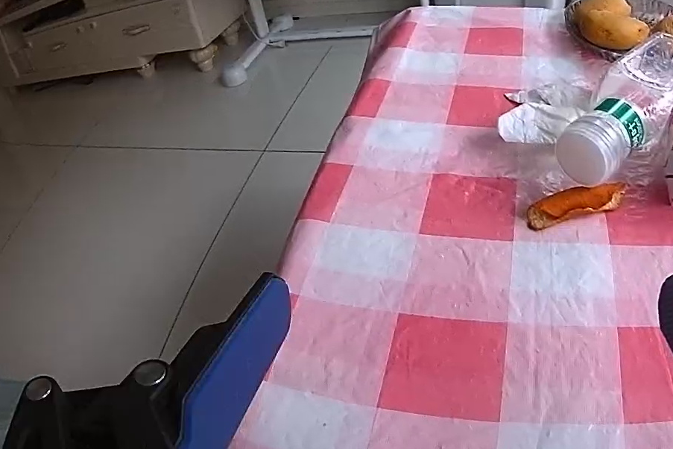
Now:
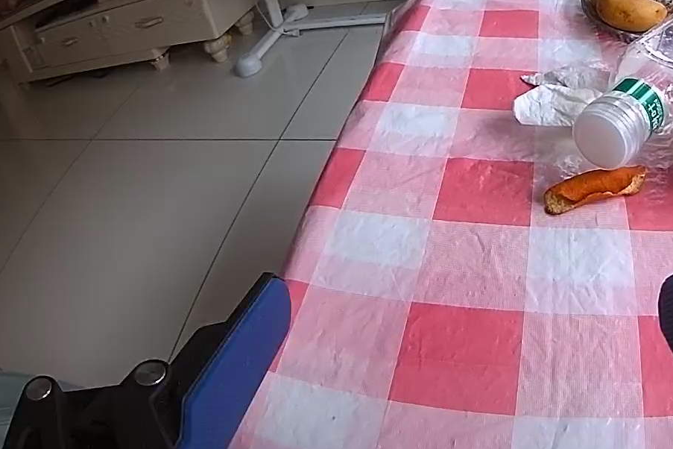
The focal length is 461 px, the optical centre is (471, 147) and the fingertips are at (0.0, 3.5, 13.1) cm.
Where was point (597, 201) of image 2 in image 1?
[578, 216]
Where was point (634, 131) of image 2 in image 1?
[615, 149]
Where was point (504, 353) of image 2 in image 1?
[488, 362]
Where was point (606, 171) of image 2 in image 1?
[587, 188]
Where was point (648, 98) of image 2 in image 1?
[628, 117]
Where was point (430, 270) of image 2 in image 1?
[416, 282]
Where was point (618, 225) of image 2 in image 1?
[598, 240]
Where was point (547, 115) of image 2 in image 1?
[530, 133]
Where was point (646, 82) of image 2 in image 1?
[627, 101]
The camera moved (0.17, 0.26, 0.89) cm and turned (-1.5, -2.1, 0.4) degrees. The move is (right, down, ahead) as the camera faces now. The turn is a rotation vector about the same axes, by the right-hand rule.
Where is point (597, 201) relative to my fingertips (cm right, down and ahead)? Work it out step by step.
In image 1: (578, 216)
Lens distortion: small
Corrected for the turn = (578, 216) rotated by (1.5, 2.1, -0.4) degrees = (596, 203)
Shift in y = 203 - 201 = 2 px, too small to triangulate
Depth ≈ 26.5 cm
Right of the camera ≈ 7.5 cm
Down from the camera ≈ 3.2 cm
Offset = (right, down, depth) - fingertips = (7.5, 3.2, 26.5) - (0.0, 3.5, 13.1) = (7.5, -0.3, 13.4) cm
Would the fingertips close on that exact spot? no
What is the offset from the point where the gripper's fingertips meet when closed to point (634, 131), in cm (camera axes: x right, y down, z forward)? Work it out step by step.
In image 1: (615, 149)
Lens distortion: small
Corrected for the turn = (615, 149) rotated by (1.5, 2.1, -0.4) degrees = (634, 136)
Shift in y = 136 - 131 = 5 px, too small to triangulate
Depth ≈ 24.9 cm
Right of the camera ≈ 9.2 cm
Down from the camera ≈ -0.9 cm
Offset = (right, down, depth) - fingertips = (9.2, -0.9, 24.9) - (0.0, 3.5, 13.1) = (9.2, -4.4, 11.8) cm
Would the fingertips close on that exact spot? no
